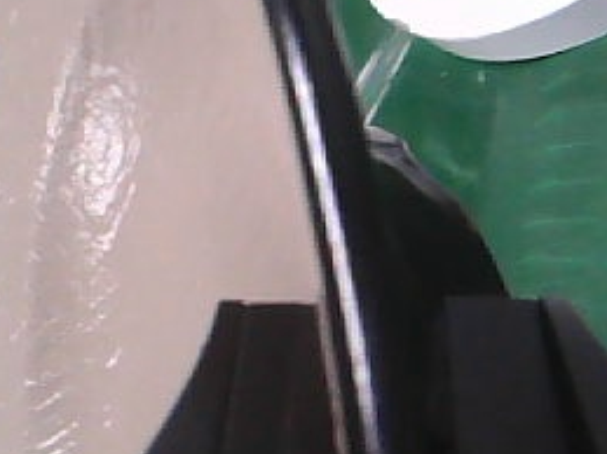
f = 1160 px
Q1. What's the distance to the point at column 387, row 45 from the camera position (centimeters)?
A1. 78.3

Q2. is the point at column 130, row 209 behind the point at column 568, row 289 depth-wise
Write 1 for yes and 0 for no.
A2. 0

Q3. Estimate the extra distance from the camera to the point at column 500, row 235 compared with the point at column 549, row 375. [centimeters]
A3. 48.3

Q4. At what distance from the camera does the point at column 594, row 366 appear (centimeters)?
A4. 10.3

